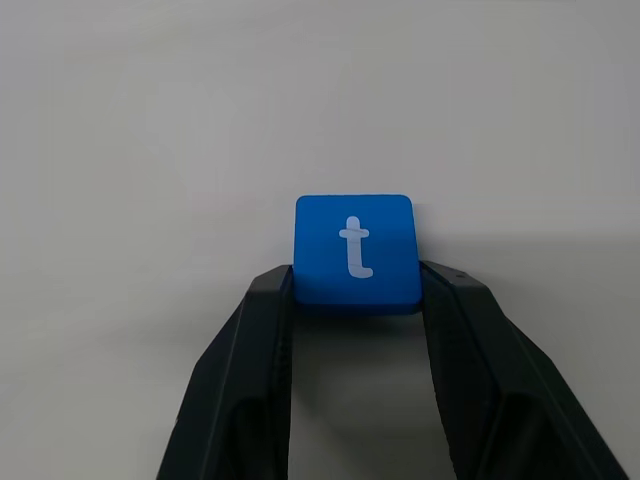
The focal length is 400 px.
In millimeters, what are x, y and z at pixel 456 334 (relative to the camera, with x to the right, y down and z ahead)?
(26, 17, 71)

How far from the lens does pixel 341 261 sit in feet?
0.312

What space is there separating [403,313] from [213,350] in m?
0.047

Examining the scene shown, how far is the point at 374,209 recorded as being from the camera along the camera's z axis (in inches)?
4.06

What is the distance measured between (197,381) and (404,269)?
5.3 centimetres

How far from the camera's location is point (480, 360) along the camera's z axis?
63 mm

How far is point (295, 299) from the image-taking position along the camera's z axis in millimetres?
91

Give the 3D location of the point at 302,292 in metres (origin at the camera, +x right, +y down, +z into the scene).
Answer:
(-0.003, 0.012, 0.091)

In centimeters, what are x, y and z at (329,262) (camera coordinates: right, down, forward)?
(0.3, 0.5, 9.5)

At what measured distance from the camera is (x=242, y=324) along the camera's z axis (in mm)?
70

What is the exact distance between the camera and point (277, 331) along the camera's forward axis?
0.224ft

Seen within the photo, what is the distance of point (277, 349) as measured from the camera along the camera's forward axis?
66 millimetres

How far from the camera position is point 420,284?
9.2 centimetres

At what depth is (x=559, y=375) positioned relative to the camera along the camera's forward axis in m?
0.064
